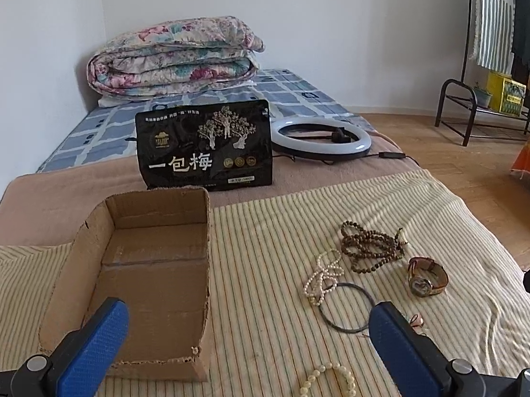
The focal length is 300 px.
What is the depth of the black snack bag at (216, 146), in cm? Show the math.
True span ≈ 23.6 cm
Edge pixels: (137, 152), (270, 142)
Apparent span = √((270 - 137)² + (152 - 142)²) = 133 px
Distance = focal length · true span / apparent span = 300 · 23.6 / 133 = 53.2 cm
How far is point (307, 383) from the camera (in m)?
0.25
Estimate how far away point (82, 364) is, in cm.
7.1
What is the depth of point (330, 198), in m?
0.49
